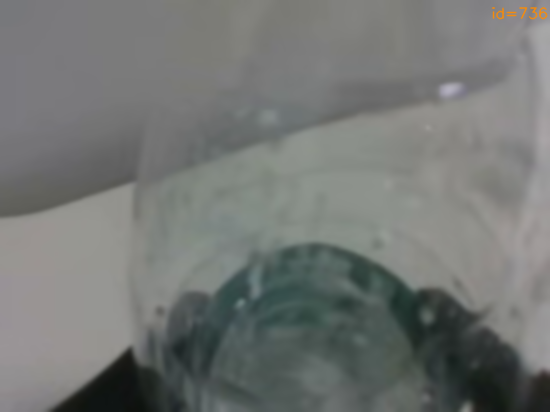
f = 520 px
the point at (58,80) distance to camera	20.6 cm
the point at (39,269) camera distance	14.8 cm
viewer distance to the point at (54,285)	14.3 cm
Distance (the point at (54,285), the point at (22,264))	1.3 cm
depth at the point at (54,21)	19.3 cm
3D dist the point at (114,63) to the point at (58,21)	2.6 cm
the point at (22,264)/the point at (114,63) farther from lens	The point at (114,63)
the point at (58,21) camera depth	19.3 cm
